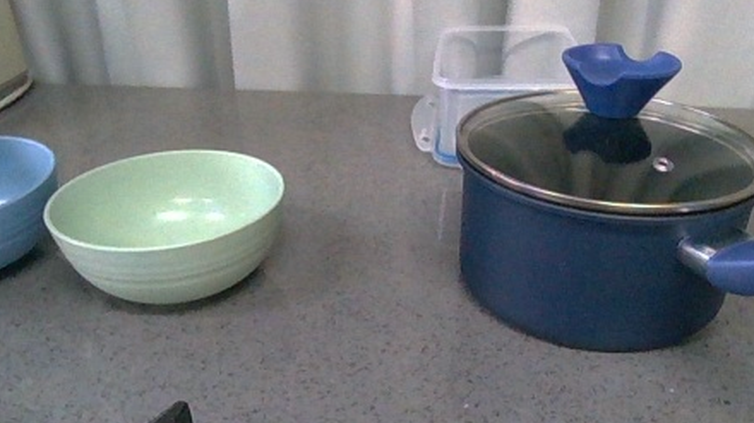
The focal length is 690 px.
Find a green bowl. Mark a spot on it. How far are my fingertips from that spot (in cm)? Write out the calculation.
Where the fingertips would meet: at (460, 421), depth ≈ 10.0 cm
Green bowl: at (165, 216), depth ≈ 45.7 cm
Forward = object depth - fingertip depth = 45.7 - 10.0 = 35.7 cm
Right of the fingertips ≈ -17.0 cm
Down from the fingertips ≈ -5.8 cm
Total distance = √(forward² + right² + down²) = √(35.7² + (-17.0)² + (-5.8)²) = 40.0 cm
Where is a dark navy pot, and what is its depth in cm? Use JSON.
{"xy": [610, 244], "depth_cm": 32.7}
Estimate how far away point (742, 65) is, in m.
0.72
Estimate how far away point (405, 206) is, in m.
0.52
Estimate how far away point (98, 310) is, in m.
0.40
